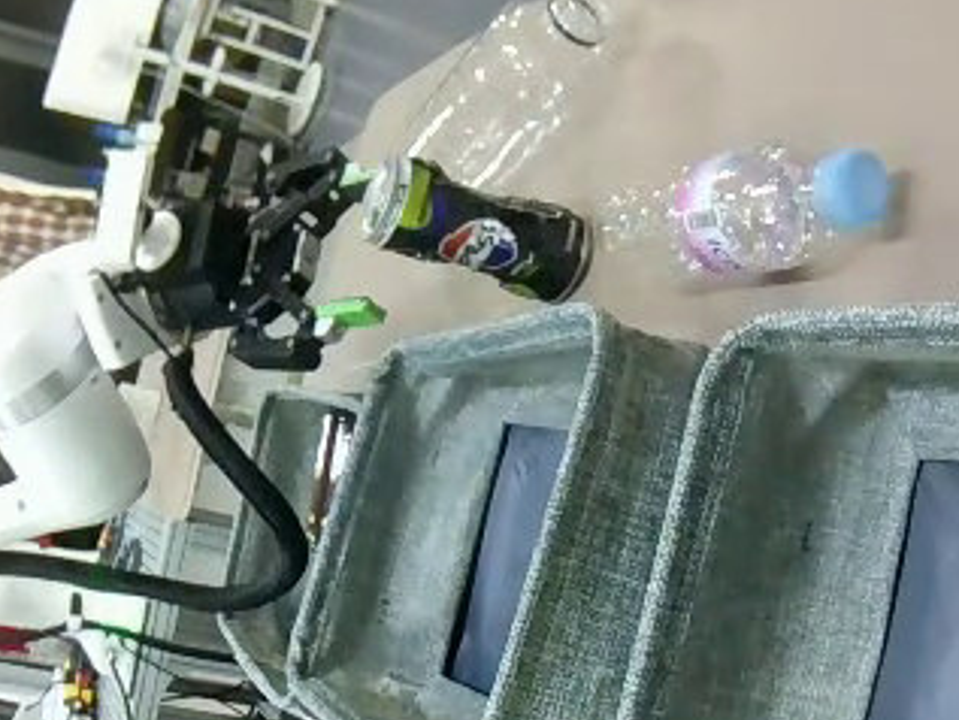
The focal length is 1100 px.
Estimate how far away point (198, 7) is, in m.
4.562
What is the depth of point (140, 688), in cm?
225.8
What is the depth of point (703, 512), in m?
0.375
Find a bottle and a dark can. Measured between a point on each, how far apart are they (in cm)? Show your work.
Bottle: at (757, 210), depth ~ 43.5 cm
Dark can: at (527, 246), depth ~ 64.0 cm
Offset across the image ~ 8.7 cm
Depth offset = 64.0 - 43.5 = 20.5 cm
Distance = sqrt(offset across the image**2 + depth offset**2) = sqrt(8.7**2 + 20.5**2) = 22.3 cm
